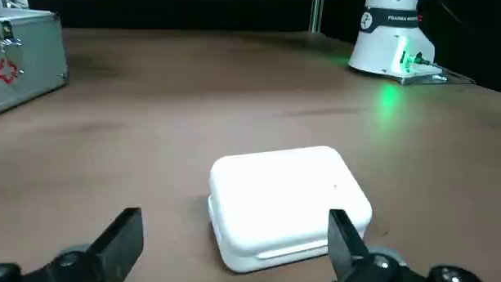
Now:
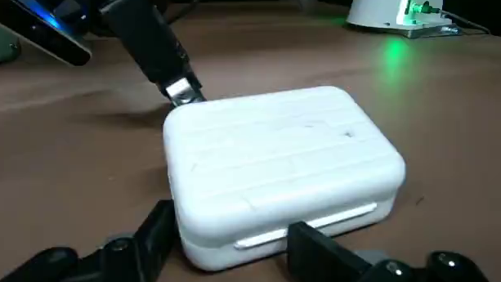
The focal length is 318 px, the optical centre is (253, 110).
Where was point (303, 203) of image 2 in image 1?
[302, 232]
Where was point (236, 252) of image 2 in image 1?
[257, 261]
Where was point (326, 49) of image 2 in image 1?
[328, 93]
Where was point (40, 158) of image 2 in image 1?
[107, 183]
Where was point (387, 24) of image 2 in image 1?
[384, 71]
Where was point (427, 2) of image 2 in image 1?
[419, 54]
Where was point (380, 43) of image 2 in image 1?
[376, 88]
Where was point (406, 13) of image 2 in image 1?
[401, 62]
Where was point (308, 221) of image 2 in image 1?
[304, 244]
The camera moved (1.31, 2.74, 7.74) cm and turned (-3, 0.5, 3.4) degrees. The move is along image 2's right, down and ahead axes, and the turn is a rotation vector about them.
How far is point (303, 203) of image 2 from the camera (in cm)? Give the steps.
In image 1: (302, 232)
Lens distortion: small
Corrected for the turn = (302, 232) rotated by (3, -0.5, -3.4) degrees = (305, 210)
Shift in y = 210 - 203 = 7 px, too small to triangulate
Depth by eye ≈ 12.8 cm
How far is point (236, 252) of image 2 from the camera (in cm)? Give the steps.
In image 1: (257, 261)
Lens distortion: small
Corrected for the turn = (257, 261) rotated by (3, -0.5, -3.4) degrees = (262, 241)
Shift in x = 262 - 236 = 26 px
Pixels from centre = 262 - 253 = 9 px
Depth = (focal length · move right - pixels from centre · move ahead) / shift = (318 · 1.31 - 9 · 7.74) / 26 = (416.58 - 69.66) / 26 = 346.92 / 26 = 13.3 cm
